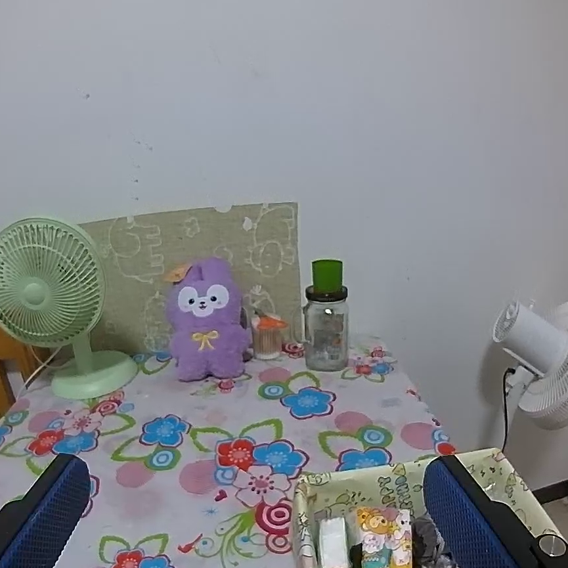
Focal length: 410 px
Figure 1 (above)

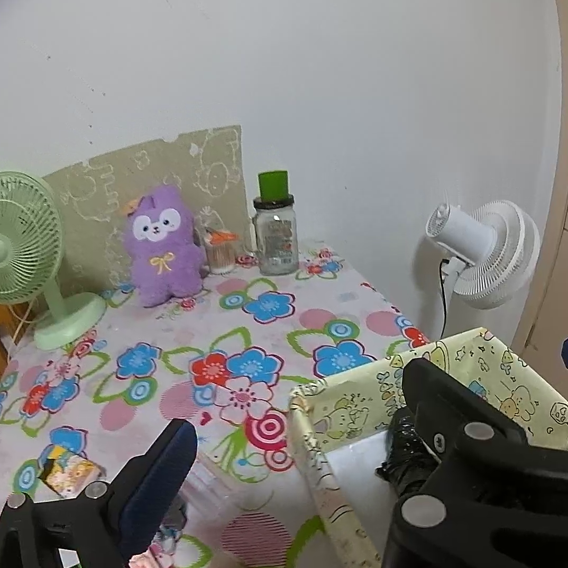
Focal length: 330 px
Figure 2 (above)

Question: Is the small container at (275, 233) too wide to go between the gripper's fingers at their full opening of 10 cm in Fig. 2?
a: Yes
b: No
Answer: b: No

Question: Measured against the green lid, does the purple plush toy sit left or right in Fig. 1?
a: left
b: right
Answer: a: left

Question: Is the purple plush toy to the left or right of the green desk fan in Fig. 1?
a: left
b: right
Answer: b: right

